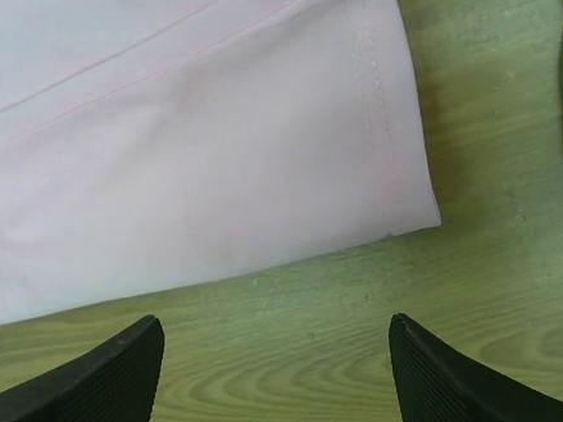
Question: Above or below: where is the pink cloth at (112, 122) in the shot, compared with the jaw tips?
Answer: Above.

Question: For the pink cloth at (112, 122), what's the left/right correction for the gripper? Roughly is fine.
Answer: 3 inches to the left.

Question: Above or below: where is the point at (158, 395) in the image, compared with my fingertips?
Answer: Below.

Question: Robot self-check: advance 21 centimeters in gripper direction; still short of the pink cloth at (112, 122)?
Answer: No.

